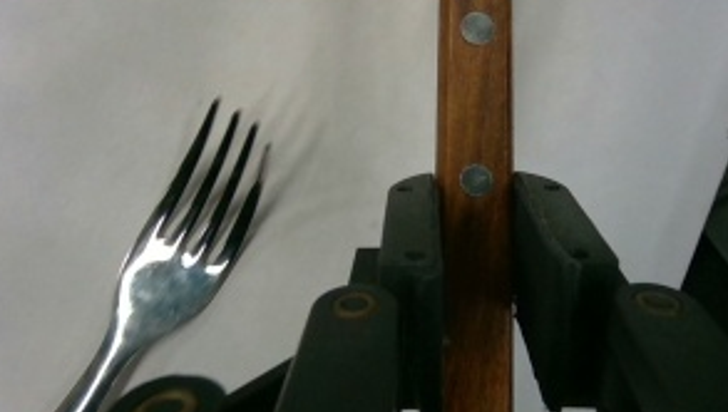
The camera depth at the fork seen at (170, 281) is 15cm.
Point (48, 336) and point (597, 363) differ in depth, and the closer of them is point (597, 363).
Seen from the camera, the knife seen at (475, 95) lies at a depth of 9cm.
Of point (8, 115) and point (505, 264), the shallower in depth is point (505, 264).
